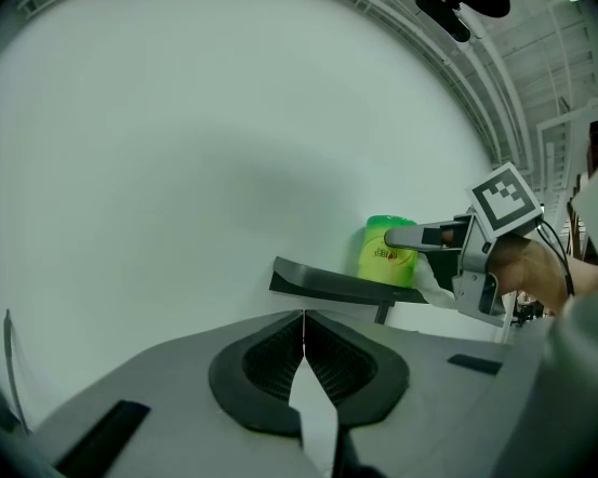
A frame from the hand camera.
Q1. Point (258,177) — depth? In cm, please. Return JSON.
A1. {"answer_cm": 22.7}

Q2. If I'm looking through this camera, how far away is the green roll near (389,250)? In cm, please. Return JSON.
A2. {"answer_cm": 21.3}

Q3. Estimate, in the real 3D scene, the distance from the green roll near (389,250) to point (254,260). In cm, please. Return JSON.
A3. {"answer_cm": 19.2}

